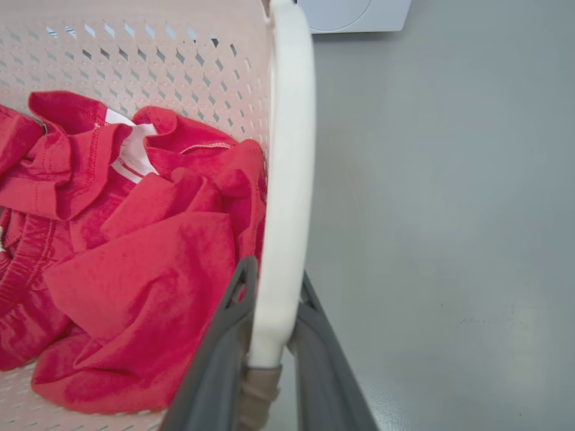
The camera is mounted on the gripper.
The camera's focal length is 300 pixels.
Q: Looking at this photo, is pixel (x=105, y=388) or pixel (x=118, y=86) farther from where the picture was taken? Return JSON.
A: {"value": "pixel (x=118, y=86)"}
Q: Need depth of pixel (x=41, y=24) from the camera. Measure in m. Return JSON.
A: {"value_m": 0.152}
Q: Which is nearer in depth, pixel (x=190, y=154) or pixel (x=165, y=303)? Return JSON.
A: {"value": "pixel (x=165, y=303)"}
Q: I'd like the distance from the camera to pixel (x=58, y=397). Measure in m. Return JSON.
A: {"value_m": 0.145}
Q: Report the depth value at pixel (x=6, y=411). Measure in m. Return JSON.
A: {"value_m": 0.137}
